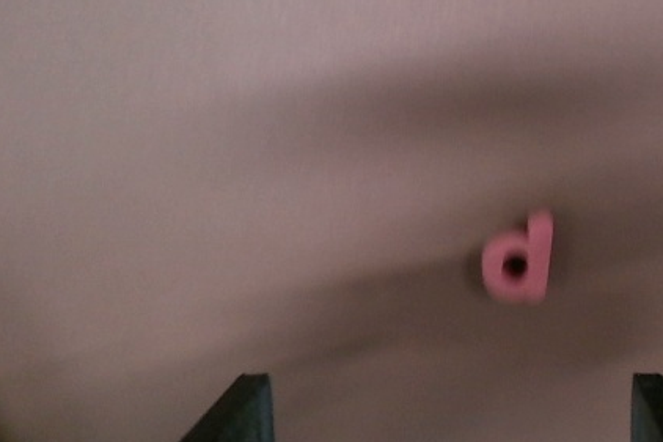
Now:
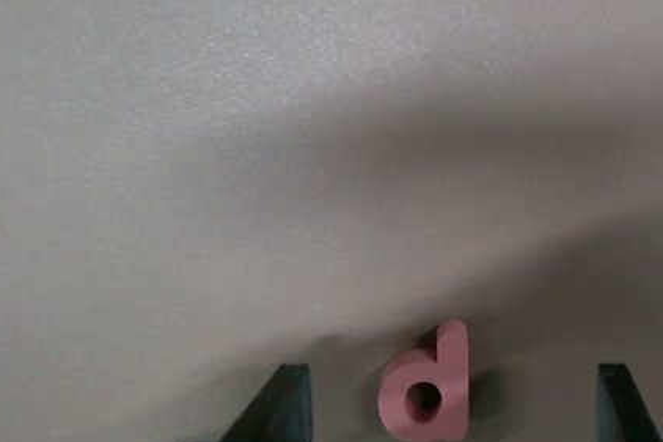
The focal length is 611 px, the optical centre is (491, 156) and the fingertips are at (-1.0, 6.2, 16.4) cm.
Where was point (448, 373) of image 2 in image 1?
[536, 249]
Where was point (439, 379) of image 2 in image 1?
[529, 253]
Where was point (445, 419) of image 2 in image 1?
[529, 285]
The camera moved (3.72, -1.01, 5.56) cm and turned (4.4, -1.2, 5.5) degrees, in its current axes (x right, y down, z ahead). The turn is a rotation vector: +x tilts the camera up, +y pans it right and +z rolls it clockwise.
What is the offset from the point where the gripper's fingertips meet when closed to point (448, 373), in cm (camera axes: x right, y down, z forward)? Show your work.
Match in image 1: (536, 249)
Lens distortion: small
Without the rotation = (536, 249) rotated by (-4.4, 1.2, -5.5) degrees = (561, 292)
Parallax in x = 561 - 448 = 113 px
Pixels from centre = 561 - 491 = 70 px
Depth = (focal length * move right - pixels from centre * move ahead) / parallax = (611 * 3.72 - 70 * 5.56) / 113 = (2272.92 - 389.2) / 113 = 1883.72 / 113 = 16.7 cm
Right of the camera = (x - centre x) * depth / focal length = (448 - 491) * 16.7 / 611 = -1.2 cm
Down from the camera = (y - centre y) * depth / focal length = (373 - 156) * 16.7 / 611 = 5.9 cm
From the fingertips = (right, down, depth) - fingertips = (-1.2, 5.9, 16.7) - (-1.0, 6.2, 16.4) = (-0.2, -0.3, 0.3) cm
Would closing now pinch that exact spot? yes
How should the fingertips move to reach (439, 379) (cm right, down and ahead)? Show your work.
Match in image 1: (529, 253)
Lens distortion: small
Without the rotation = (529, 253) rotated by (-4.4, 1.2, -5.5) degrees = (554, 297)
Parallax in x = 554 - 439 = 115 px
Pixels from centre = 554 - 491 = 63 px
Depth = (focal length * move right - pixels from centre * move ahead) / parallax = (611 * 3.72 - 63 * 5.56) / 115 = (2272.92 - 350.28) / 115 = 1922.64 / 115 = 16.7 cm
Right of the camera = (x - centre x) * depth / focal length = (439 - 491) * 16.7 / 611 = -1.4 cm
Down from the camera = (y - centre y) * depth / focal length = (379 - 156) * 16.7 / 611 = 6.1 cm
From the fingertips = (right, down, depth) - fingertips = (-1.4, 6.1, 16.7) - (-1.0, 6.2, 16.4) = (-0.4, -0.1, 0.3) cm
Would closing now pinch that exact spot? yes
